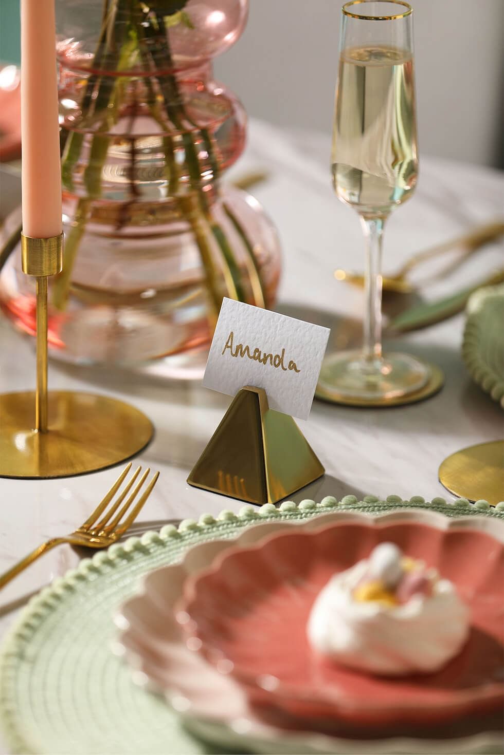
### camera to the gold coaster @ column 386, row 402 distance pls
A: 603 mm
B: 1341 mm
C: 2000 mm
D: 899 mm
D: 899 mm

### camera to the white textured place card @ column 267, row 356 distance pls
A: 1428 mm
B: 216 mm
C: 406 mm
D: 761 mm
D: 761 mm

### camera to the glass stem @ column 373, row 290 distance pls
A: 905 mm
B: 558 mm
A: 905 mm

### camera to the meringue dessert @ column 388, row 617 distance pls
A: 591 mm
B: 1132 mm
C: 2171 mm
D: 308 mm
A: 591 mm

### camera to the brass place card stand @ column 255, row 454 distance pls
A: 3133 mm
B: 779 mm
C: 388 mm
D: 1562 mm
B: 779 mm

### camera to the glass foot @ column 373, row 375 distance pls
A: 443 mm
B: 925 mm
B: 925 mm

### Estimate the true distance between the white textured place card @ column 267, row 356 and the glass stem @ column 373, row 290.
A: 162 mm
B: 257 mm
A: 162 mm

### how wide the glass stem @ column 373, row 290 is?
9 mm

